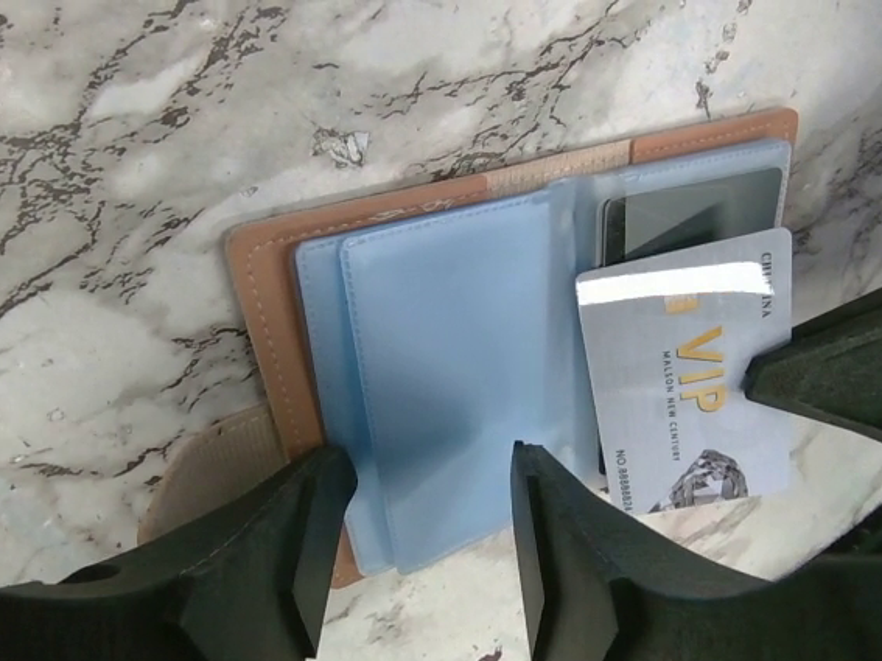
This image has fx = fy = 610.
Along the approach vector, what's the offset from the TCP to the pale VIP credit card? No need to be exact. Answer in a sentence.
That'd be 0.03 m.

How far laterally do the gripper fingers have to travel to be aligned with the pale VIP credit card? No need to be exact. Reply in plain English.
0.07 m to the right to line up with the pale VIP credit card.

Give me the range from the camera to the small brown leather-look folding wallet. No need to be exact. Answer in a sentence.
I'd say 0.12 m.

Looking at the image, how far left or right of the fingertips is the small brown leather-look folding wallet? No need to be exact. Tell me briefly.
Roughly 0.03 m to the left.

